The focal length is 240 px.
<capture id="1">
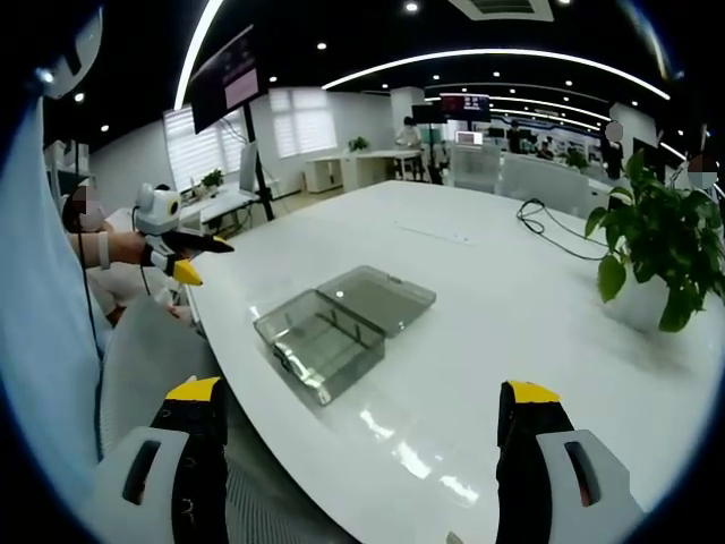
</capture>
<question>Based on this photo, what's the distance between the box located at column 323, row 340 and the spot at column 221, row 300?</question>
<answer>28 cm.</answer>
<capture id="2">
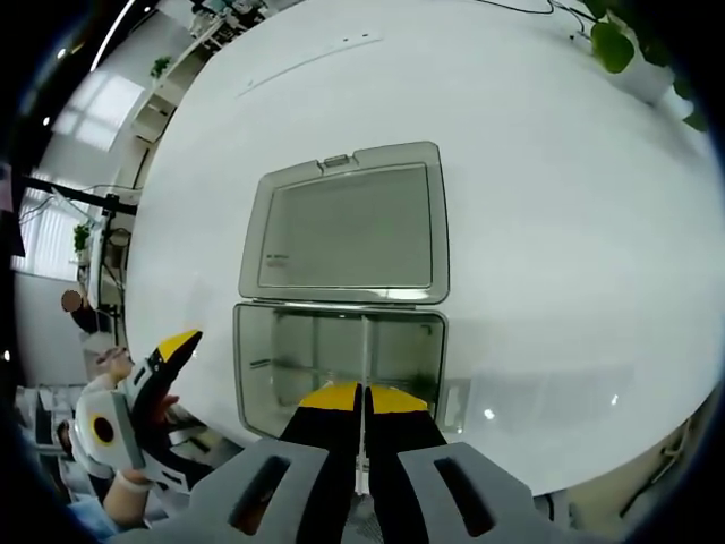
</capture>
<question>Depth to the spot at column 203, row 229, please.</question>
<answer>28 cm.</answer>
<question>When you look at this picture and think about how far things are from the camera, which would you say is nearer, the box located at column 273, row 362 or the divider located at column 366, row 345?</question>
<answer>The divider.</answer>
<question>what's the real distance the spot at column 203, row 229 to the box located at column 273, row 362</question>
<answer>21 cm.</answer>
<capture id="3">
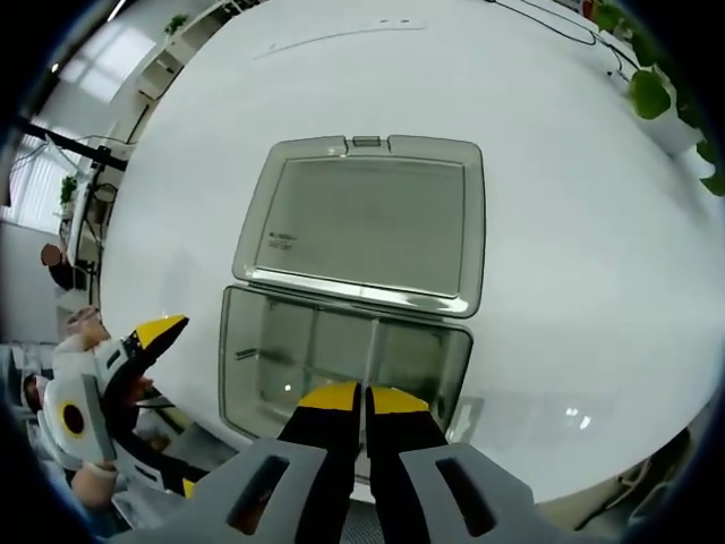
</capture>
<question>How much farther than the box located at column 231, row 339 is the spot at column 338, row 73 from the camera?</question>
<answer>5 cm.</answer>
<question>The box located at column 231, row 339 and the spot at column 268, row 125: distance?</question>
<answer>22 cm.</answer>
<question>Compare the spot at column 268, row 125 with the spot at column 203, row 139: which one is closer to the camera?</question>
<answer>The spot at column 268, row 125.</answer>
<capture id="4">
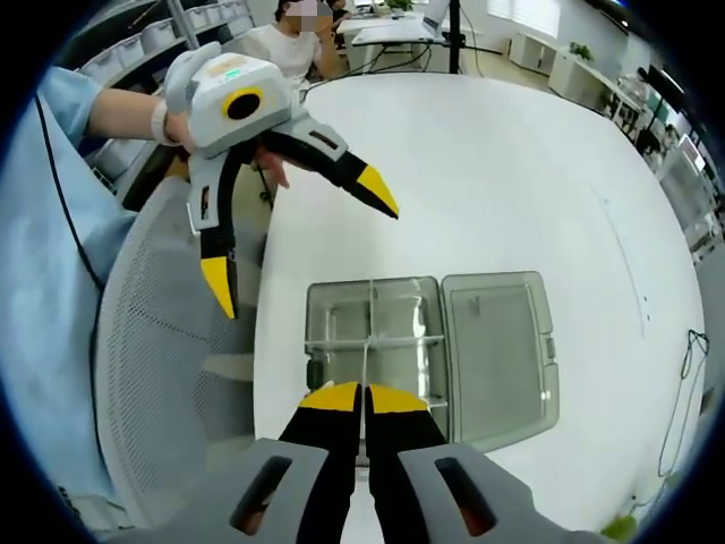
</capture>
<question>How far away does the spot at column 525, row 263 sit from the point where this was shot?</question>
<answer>24 cm.</answer>
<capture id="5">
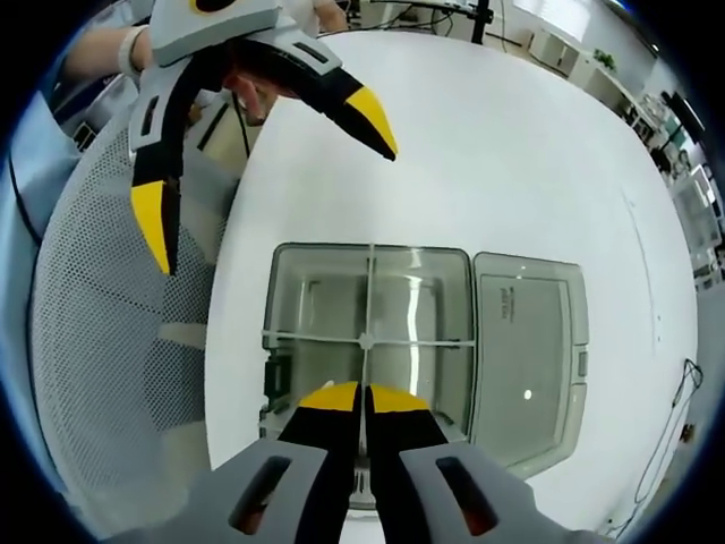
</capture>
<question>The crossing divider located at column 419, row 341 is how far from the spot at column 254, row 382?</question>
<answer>13 cm.</answer>
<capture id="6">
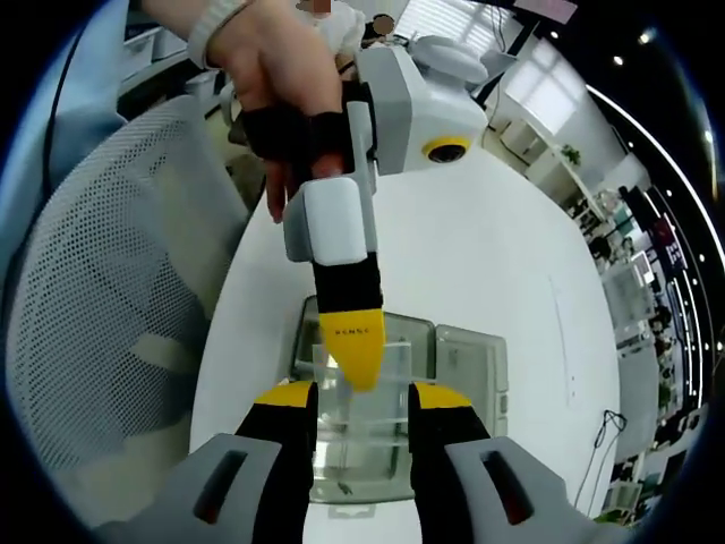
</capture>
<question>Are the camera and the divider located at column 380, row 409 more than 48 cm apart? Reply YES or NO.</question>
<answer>NO.</answer>
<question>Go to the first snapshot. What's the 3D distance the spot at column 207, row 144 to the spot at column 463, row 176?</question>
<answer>455 cm.</answer>
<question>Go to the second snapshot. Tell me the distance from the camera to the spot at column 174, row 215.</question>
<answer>32 cm.</answer>
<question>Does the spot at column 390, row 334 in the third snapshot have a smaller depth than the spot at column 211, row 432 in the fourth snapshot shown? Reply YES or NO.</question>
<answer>YES.</answer>
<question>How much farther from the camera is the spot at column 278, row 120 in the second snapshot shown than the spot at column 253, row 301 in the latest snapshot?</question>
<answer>5 cm.</answer>
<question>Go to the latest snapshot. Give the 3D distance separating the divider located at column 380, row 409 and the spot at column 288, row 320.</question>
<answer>12 cm.</answer>
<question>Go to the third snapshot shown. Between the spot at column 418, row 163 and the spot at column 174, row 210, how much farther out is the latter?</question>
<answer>10 cm.</answer>
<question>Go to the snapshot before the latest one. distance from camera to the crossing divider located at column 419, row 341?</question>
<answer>16 cm.</answer>
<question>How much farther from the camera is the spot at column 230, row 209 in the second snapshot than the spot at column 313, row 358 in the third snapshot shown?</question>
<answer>8 cm.</answer>
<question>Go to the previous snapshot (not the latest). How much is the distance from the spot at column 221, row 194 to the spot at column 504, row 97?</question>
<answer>42 cm.</answer>
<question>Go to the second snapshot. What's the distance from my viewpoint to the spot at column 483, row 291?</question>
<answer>16 cm.</answer>
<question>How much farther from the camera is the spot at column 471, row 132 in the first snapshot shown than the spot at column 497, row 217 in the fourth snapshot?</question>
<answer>196 cm.</answer>
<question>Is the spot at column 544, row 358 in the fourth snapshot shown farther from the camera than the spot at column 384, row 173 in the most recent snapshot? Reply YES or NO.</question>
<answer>YES.</answer>
